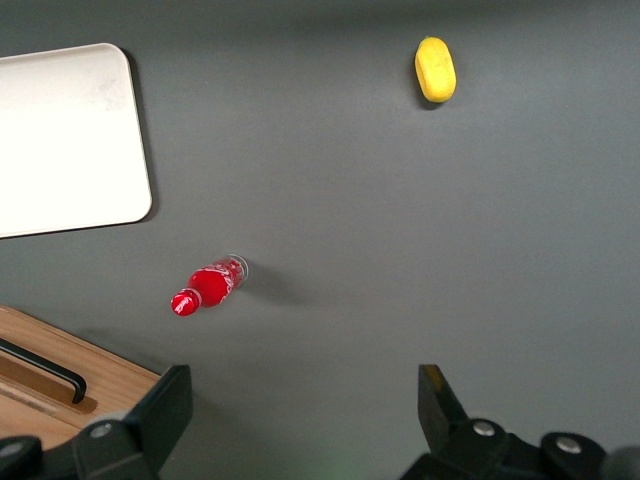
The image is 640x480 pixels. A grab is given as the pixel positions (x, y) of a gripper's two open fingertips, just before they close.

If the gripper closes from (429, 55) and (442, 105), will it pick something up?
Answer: No

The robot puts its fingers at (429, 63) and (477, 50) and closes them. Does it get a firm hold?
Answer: No

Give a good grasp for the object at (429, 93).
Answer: [[409, 79], [456, 65]]

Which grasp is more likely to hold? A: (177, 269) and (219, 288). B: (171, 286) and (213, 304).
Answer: B

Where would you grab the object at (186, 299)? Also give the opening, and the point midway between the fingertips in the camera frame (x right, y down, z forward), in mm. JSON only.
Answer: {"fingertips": [[173, 286], [208, 310]], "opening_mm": 51, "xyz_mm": [-158, 69, 457]}

